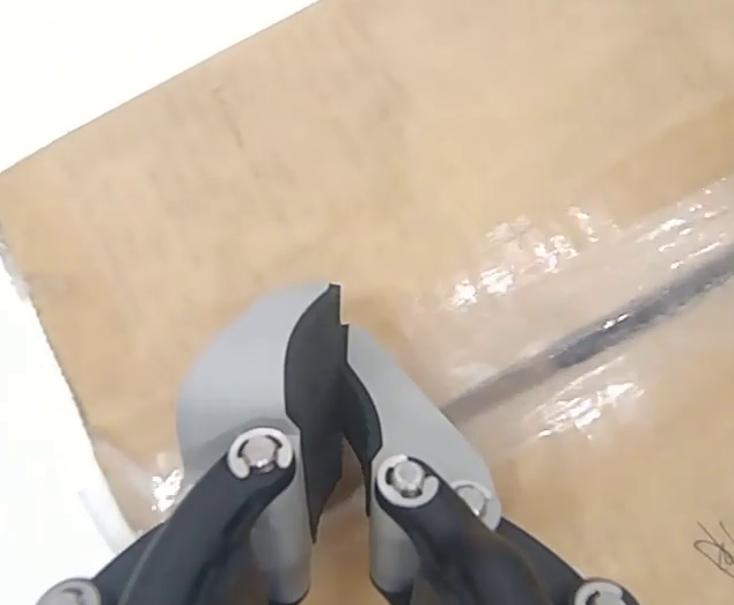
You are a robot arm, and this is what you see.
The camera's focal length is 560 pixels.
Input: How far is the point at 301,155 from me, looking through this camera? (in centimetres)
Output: 15.3
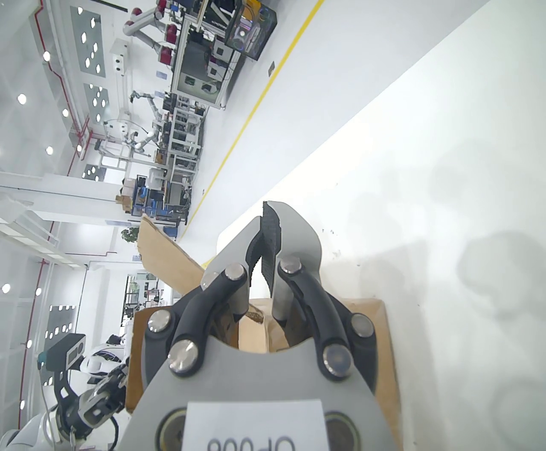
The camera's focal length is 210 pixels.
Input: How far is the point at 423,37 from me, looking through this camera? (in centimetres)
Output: 73.7
